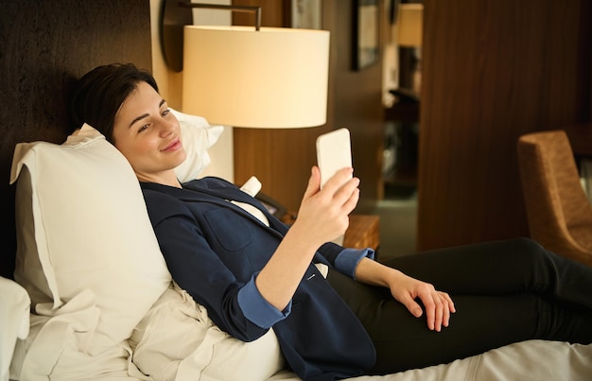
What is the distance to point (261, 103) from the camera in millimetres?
2221

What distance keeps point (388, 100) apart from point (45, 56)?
4.61 metres

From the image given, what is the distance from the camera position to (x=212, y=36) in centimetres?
220

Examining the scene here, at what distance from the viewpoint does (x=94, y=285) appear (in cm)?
137

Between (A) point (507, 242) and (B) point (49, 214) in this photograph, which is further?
(A) point (507, 242)

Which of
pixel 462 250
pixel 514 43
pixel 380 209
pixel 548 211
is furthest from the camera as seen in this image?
pixel 380 209

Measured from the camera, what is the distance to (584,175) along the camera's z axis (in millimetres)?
3211

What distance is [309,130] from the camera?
3654 millimetres

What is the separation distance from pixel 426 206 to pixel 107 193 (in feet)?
8.85

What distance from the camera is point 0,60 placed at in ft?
4.70

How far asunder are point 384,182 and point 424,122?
6.74ft

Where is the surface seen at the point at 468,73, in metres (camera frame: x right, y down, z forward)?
(0.80, -0.54, 3.68)

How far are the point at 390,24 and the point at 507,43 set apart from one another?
2.29m

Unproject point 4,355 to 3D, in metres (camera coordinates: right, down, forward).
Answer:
(-0.45, 0.25, 1.22)

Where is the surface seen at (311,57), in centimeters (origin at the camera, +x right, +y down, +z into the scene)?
(4, -37, 223)

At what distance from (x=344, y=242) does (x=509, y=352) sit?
0.85 m

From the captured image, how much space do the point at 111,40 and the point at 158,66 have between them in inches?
17.5

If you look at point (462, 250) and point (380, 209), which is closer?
point (462, 250)

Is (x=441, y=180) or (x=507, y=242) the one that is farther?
(x=441, y=180)

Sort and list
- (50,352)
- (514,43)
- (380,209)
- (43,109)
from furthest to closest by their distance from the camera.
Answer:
1. (380,209)
2. (514,43)
3. (43,109)
4. (50,352)

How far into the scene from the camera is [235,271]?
1.59 m

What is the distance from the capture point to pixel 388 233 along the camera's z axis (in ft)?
15.3

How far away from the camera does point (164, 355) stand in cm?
144
